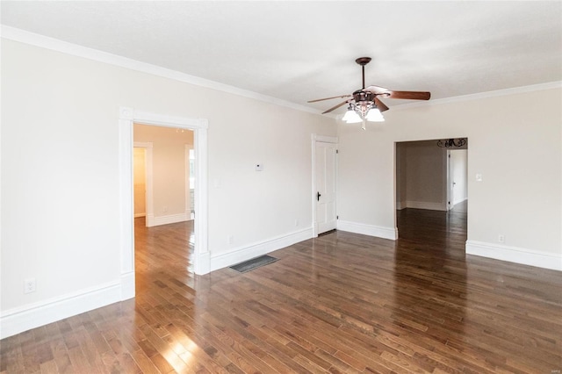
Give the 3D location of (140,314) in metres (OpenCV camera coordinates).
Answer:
(-1.50, 1.37, 3.00)

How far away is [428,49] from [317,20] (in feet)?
4.61

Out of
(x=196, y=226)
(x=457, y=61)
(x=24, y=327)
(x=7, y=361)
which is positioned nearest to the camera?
(x=7, y=361)

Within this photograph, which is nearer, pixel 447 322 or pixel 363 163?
pixel 447 322

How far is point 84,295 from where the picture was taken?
3.06 meters

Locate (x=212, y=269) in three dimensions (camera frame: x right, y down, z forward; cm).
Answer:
(-104, 124, 421)

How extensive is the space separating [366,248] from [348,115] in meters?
2.99

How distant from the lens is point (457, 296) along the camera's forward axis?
3.36 m

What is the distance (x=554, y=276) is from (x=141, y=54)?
6.16m

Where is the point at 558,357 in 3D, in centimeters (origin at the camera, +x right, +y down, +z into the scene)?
(224, 138, 226)

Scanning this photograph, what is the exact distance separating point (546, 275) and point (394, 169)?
2.88 meters

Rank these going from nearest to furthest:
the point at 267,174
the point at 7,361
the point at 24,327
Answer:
the point at 7,361 → the point at 24,327 → the point at 267,174

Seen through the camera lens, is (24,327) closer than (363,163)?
Yes

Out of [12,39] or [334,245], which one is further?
[334,245]

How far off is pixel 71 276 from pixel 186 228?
13.7ft

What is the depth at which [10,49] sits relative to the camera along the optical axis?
2.58 meters

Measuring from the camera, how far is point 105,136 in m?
3.17

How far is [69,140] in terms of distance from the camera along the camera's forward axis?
2930 millimetres

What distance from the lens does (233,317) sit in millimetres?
2945

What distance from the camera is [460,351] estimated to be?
2.36 m

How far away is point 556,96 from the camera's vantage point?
4.20 metres

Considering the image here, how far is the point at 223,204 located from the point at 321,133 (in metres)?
3.02

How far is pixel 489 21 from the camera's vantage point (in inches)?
96.5
